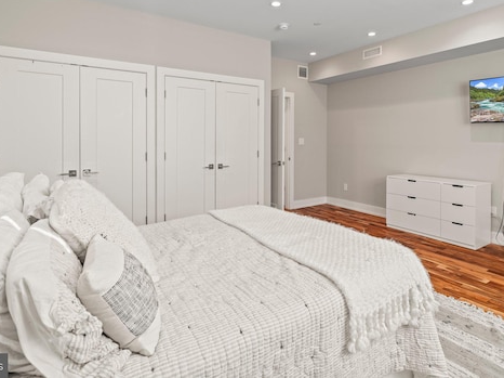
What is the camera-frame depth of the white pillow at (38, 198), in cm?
159.7
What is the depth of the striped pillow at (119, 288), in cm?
97.6
